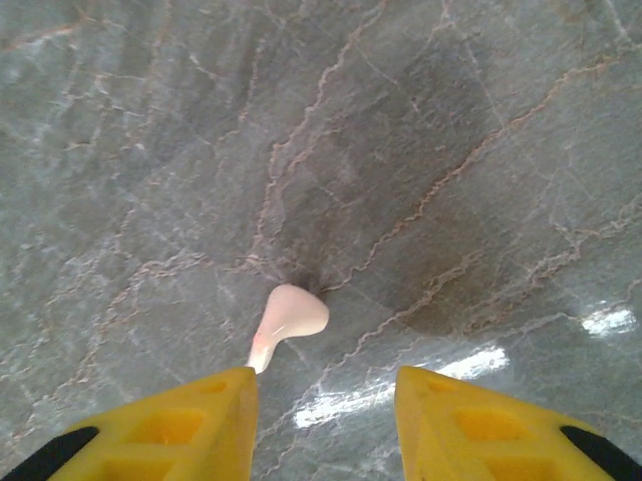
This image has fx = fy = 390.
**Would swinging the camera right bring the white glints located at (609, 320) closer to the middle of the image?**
yes

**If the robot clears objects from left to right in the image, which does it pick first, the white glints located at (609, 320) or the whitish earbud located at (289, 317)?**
the whitish earbud

